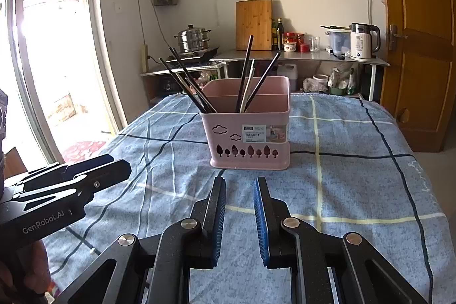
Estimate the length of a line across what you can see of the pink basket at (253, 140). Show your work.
Physical span ~ 13.9 cm
Opposite edges: (203, 122), (287, 123)
Span in pixels = sqrt((287 - 203)**2 + (123 - 122)**2) = 84 px
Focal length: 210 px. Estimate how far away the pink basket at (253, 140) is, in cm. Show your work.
Depth = focal length * physical span / span in pixels = 210 * 13.9 / 84 = 34.8 cm
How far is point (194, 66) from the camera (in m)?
1.39
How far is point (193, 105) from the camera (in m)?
0.66
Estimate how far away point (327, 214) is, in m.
0.25
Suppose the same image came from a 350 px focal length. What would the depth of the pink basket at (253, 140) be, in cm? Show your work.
Depth = focal length * physical span / span in pixels = 350 * 13.9 / 84 = 57.9 cm
